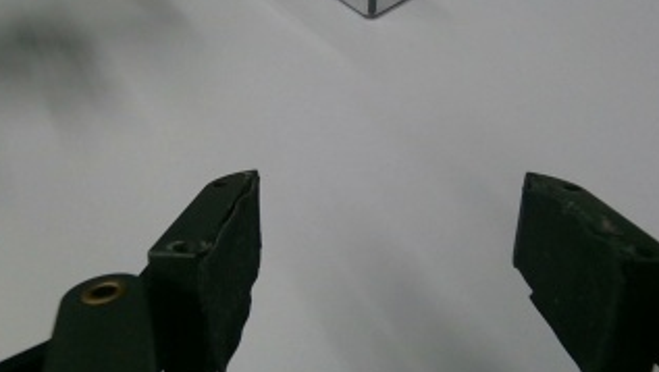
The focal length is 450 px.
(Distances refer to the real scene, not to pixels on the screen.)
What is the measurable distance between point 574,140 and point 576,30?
3.35 inches

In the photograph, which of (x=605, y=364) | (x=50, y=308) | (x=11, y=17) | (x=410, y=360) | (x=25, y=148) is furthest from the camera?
(x=11, y=17)

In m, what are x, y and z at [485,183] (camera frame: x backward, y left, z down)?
(-0.204, -0.071, -0.001)

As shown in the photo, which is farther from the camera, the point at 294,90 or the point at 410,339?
the point at 294,90

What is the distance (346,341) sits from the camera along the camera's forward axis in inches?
6.96

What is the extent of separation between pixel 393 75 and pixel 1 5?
15.16 inches

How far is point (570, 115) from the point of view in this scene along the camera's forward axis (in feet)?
0.710

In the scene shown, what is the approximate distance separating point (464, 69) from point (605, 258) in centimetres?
19.9

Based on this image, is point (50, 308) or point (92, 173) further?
point (92, 173)

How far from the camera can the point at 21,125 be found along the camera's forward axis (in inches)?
11.98

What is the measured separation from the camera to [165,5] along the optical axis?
1.184 feet

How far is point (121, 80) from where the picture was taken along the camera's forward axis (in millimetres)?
313

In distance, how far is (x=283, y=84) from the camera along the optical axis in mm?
275

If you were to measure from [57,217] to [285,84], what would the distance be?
0.480 feet

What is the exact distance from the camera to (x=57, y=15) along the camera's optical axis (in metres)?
0.385

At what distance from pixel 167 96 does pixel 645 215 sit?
0.267 m

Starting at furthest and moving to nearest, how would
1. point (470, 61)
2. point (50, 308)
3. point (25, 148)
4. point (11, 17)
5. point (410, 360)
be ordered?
point (11, 17), point (25, 148), point (470, 61), point (50, 308), point (410, 360)

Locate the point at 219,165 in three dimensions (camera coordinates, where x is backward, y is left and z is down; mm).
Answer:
(-246, 59, -11)

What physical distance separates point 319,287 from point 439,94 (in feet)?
0.405

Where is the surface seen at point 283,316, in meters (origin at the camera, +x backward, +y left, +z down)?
(-0.188, 0.019, 0.054)

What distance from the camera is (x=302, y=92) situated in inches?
10.50

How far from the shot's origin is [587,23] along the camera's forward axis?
253 millimetres

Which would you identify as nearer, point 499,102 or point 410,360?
point 410,360
